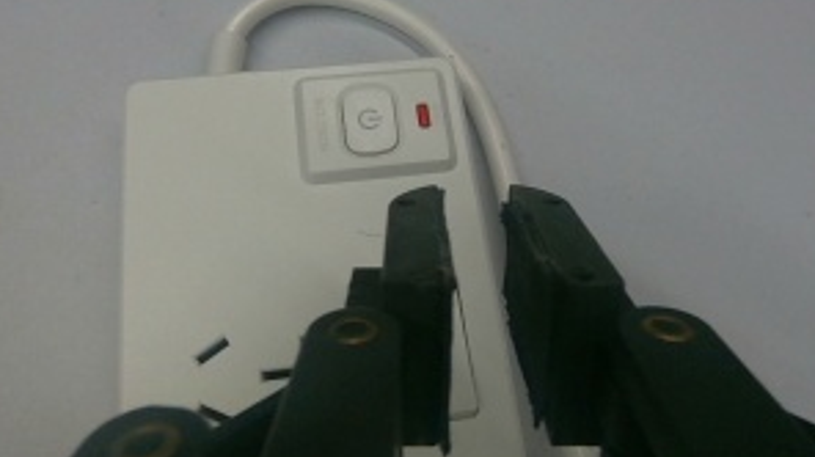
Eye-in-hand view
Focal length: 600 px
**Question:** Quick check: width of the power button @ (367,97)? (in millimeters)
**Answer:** 12 mm.

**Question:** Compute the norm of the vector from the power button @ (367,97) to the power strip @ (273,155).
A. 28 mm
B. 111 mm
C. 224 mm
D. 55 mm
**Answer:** A. 28 mm

